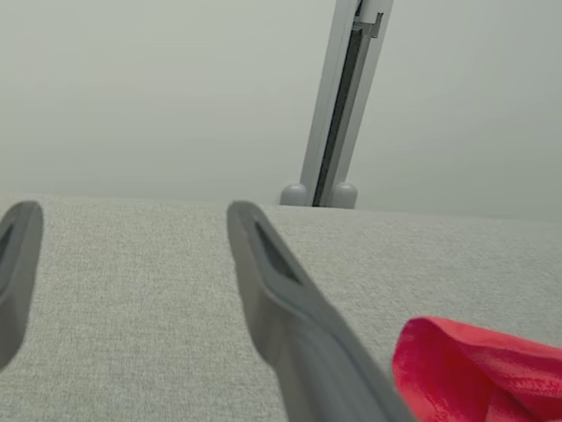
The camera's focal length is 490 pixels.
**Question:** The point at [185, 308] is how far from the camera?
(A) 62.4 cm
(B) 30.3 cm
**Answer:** (B)

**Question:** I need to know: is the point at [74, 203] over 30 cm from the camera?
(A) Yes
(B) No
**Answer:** (A)

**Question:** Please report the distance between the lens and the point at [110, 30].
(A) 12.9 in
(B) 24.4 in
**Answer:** (B)

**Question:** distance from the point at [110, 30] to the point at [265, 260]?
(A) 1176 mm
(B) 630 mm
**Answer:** (B)

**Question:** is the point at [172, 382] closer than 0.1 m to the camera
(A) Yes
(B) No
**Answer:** (B)

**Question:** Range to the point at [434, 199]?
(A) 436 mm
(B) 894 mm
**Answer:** (B)

